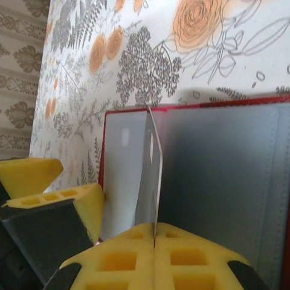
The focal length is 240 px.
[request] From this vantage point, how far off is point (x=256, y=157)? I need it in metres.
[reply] 0.082 meters
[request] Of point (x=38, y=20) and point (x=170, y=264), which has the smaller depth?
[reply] point (x=170, y=264)
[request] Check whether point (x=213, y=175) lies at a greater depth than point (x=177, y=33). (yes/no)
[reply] no
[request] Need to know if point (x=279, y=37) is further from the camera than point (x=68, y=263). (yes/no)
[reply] yes
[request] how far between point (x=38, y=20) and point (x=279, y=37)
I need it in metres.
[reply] 0.665 meters
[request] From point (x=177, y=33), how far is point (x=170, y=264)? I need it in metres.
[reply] 0.125 meters
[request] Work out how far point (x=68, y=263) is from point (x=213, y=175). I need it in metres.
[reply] 0.062 meters
